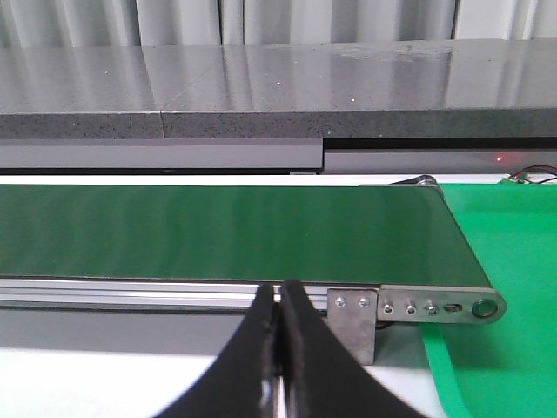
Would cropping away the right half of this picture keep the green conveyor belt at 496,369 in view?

no

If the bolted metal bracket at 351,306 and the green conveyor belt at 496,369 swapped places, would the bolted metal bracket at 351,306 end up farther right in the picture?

yes

